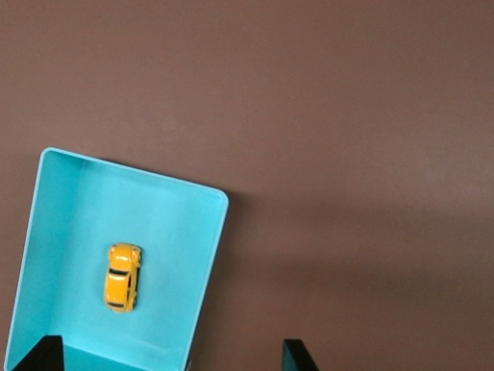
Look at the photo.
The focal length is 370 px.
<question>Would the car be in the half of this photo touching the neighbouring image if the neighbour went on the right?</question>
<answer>no</answer>
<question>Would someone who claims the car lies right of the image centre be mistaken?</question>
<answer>yes</answer>
